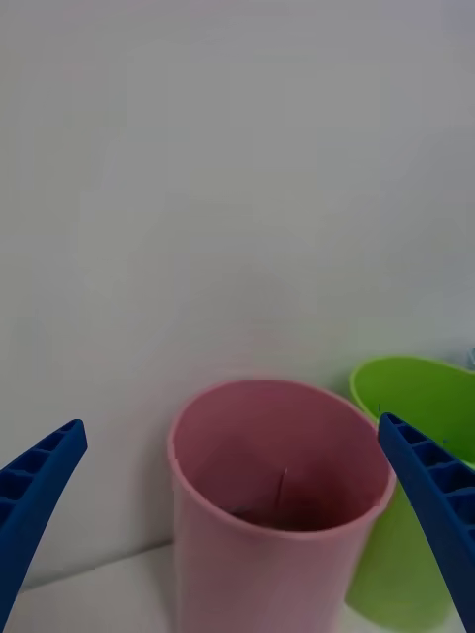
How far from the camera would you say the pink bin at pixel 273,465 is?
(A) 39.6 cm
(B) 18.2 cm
A
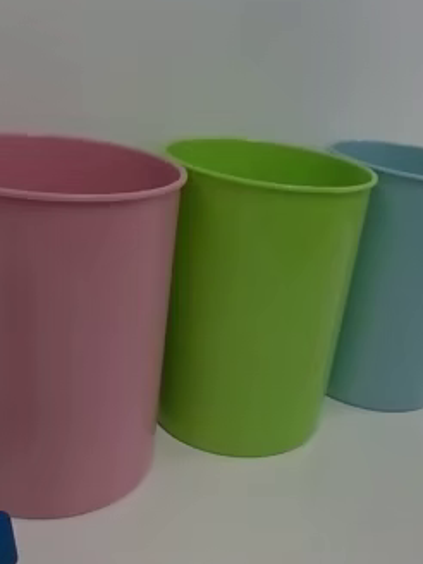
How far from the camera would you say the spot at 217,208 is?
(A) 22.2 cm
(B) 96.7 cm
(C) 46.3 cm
C
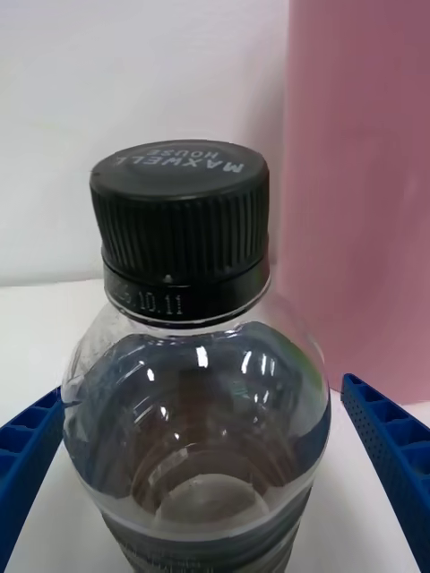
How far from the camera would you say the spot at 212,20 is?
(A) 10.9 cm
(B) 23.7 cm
B
